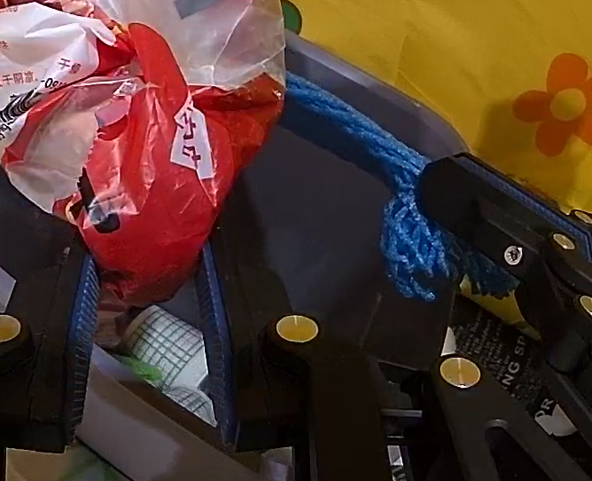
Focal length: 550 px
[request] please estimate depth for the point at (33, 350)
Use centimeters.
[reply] roughly 7.6 cm
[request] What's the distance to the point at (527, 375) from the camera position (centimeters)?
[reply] roughly 41.7 cm
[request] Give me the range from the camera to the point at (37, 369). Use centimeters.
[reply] roughly 7.4 cm
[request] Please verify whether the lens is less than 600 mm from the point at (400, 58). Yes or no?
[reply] yes
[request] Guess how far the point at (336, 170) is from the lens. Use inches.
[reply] roughly 13.3 in
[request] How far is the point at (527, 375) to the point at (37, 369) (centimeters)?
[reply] roughly 42.8 cm
